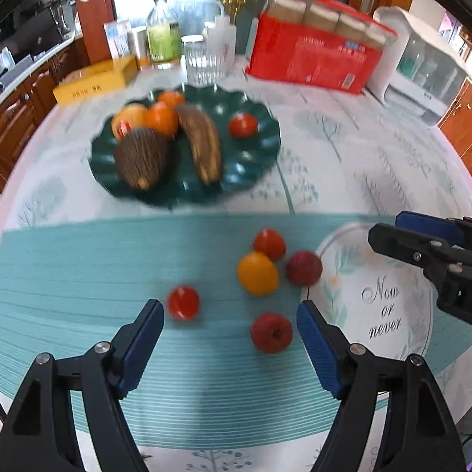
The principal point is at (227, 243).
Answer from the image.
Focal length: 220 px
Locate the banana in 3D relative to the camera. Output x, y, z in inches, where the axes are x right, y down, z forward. [-1.4, -5.6, 8.9]
